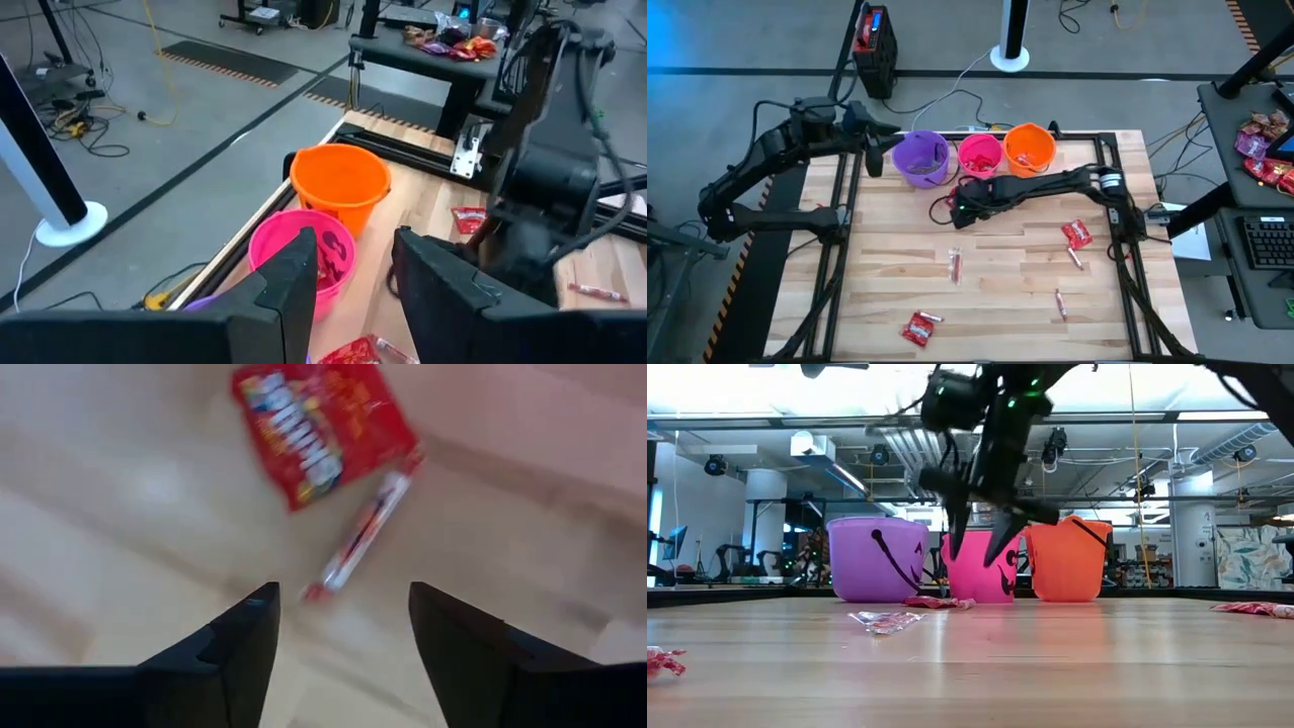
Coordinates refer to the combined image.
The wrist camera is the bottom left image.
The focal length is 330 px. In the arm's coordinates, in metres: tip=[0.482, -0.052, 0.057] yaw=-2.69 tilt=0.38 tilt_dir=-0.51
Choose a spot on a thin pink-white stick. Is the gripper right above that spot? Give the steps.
Thin pink-white stick: at (362, 531)
Where the gripper would land: (370, 574)
Offset right in the picture ≈ -0.004 m
Offset up in the picture ≈ 0.022 m
Picture right, in the arm's axes = (cos(yaw), sin(yaw)) = (cos(-2.69), sin(-2.69)) = (-0.900, -0.436)
Picture up, in the arm's axes = (-sin(yaw), cos(yaw)) = (0.436, -0.900)
Move = offset right × picture right + offset up × picture up = -0.004 × (-0.900, -0.436) + 0.022 × (0.436, -0.900) = (0.013, -0.018) m
New position = tip + move = (0.482, -0.052) + (0.013, -0.018) = (0.495, -0.070) m
Distance to move = √(0.013² + (-0.018)²) = 0.022 m
Lined up (within 0.02 m)? 0.022 ≥ 0.02, so no
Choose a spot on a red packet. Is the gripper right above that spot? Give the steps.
Red packet: at (323, 430)
Where the gripper would land: (370, 574)
Offset right in the picture ≈ -0.022 m
Offset up in the picture ≈ 0.072 m
Picture right, in the arm's axes = (cos(yaw), sin(yaw)) = (cos(-2.69), sin(-2.69)) = (-0.900, -0.436)
Picture up, in the arm's axes = (-sin(yaw), cos(yaw)) = (0.436, -0.900)
Move = offset right × picture right + offset up × picture up = -0.022 × (-0.900, -0.436) + 0.072 × (0.436, -0.900) = (0.051, -0.055) m
New position = tip + move = (0.482, -0.052) + (0.051, -0.055) = (0.533, -0.107) m
Distance to move = √(0.051² + (-0.055)²) = 0.075 m
Lined up (within 0.02 m)? 0.075 ≥ 0.02, so no
